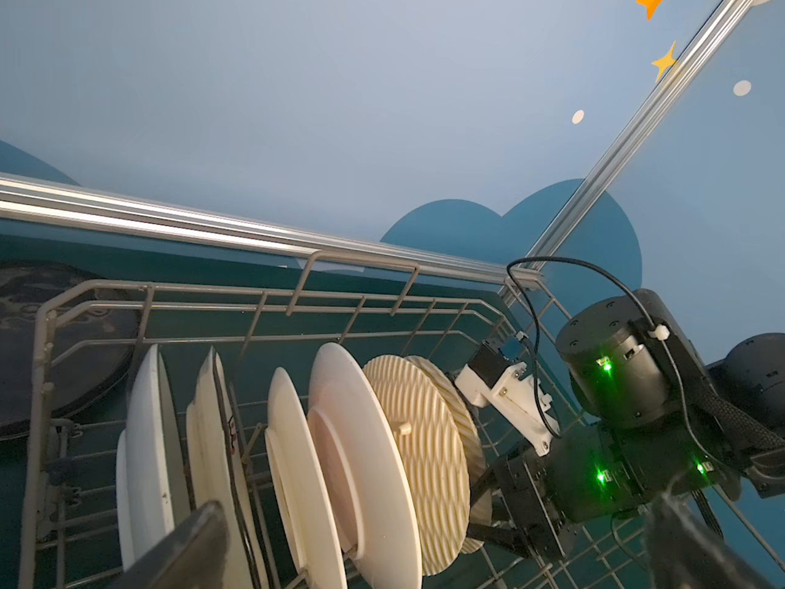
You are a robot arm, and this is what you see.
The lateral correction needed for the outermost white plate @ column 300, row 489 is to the left.
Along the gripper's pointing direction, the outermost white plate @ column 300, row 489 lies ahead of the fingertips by one hundred eighteen millimetres.
